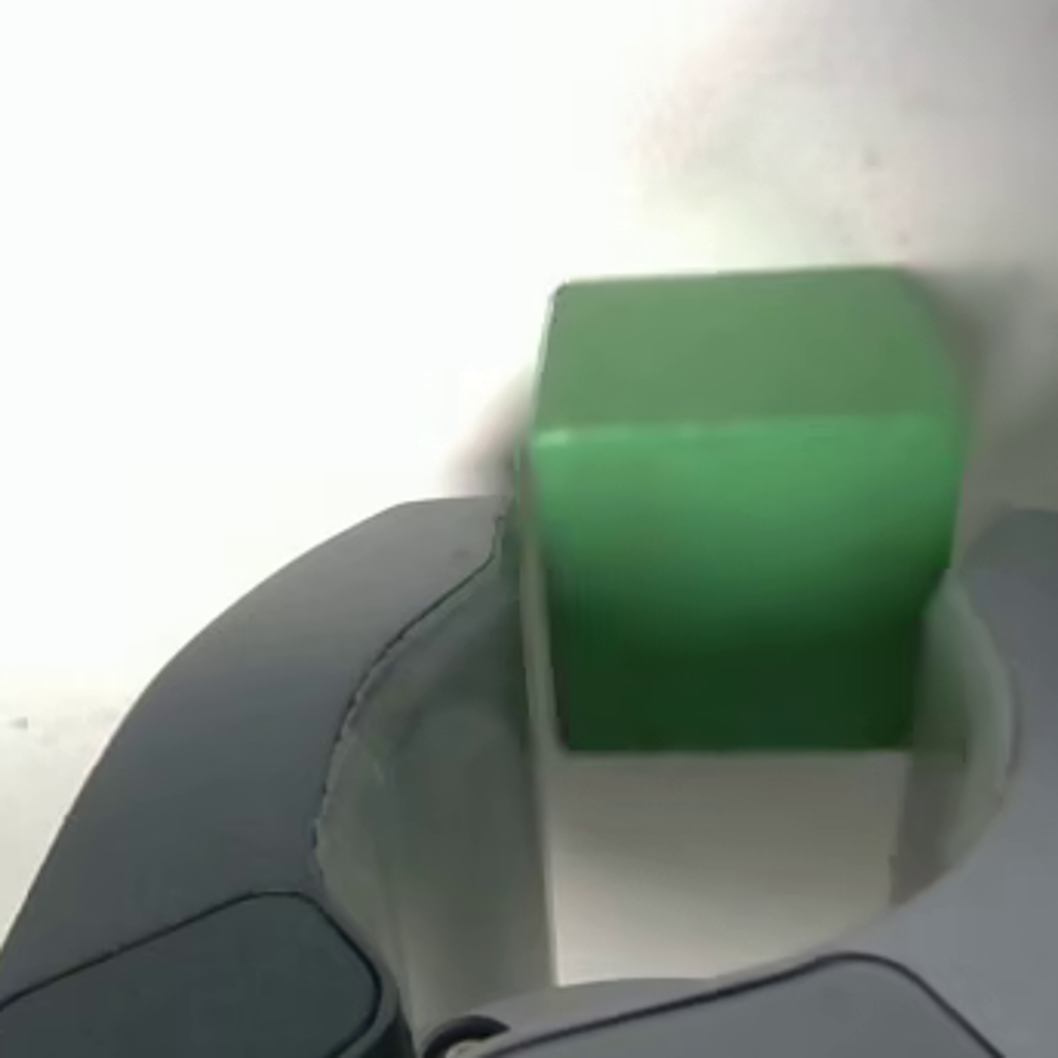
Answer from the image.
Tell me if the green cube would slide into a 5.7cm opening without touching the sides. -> Yes.
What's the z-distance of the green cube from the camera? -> 10.2cm.
